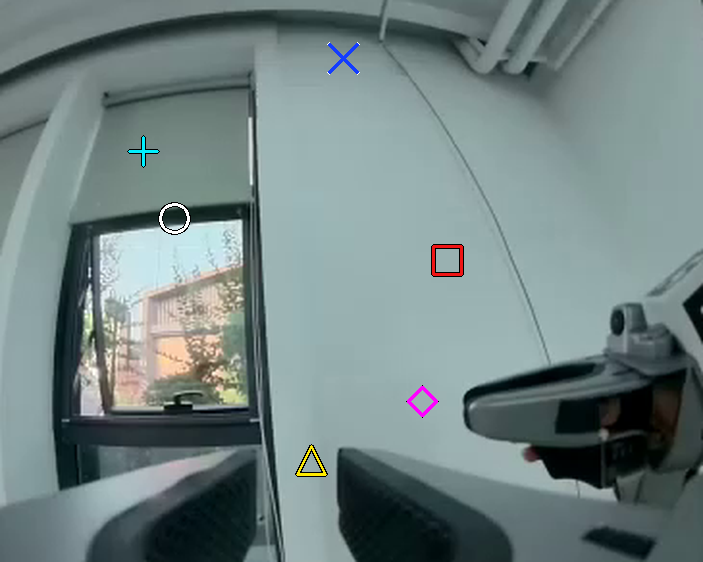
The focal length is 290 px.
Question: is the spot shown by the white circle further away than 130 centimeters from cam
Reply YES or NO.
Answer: NO

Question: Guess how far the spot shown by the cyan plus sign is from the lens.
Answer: 95.7 centimeters or so.

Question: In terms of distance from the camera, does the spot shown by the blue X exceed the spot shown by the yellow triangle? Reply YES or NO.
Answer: YES

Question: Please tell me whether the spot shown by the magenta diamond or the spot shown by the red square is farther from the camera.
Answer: It's the spot shown by the red square.

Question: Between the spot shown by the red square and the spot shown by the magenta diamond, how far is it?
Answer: It comes to 39.3 centimeters.

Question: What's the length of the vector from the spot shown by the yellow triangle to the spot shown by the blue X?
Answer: About 144.4 centimeters, straight-line.

